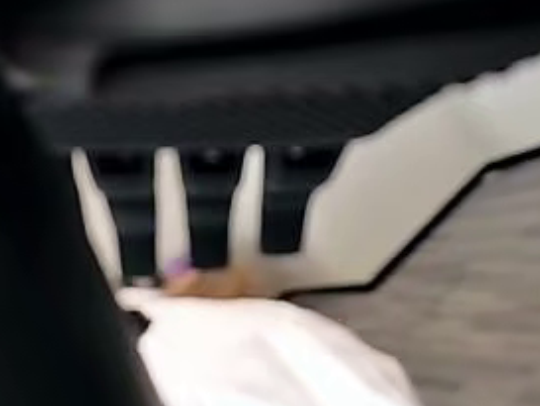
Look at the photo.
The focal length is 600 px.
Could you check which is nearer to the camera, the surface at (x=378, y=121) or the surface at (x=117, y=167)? The surface at (x=378, y=121).
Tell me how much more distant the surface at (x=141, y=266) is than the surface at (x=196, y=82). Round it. About 8 centimetres.
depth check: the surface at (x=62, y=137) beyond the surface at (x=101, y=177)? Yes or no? No.
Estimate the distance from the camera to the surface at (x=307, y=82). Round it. About 6 centimetres.
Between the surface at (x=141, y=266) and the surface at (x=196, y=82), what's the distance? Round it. About 9 centimetres.
